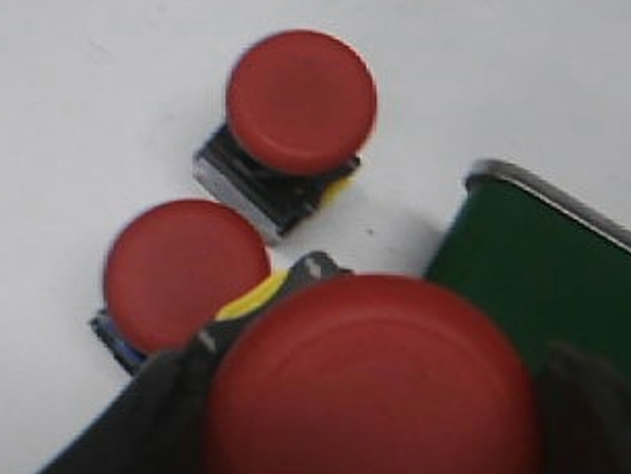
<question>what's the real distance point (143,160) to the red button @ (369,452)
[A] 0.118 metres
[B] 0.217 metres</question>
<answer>B</answer>
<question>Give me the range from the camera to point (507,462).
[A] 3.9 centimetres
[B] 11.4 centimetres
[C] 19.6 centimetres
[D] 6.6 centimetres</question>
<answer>B</answer>
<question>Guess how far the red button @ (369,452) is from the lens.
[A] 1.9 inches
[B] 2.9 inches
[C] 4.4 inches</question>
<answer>C</answer>
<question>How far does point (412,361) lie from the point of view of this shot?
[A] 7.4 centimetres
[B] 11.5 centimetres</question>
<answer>B</answer>
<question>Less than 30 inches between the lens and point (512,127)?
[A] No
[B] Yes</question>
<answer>B</answer>
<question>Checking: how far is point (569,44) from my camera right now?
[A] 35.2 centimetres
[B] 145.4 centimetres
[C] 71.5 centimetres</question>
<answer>A</answer>
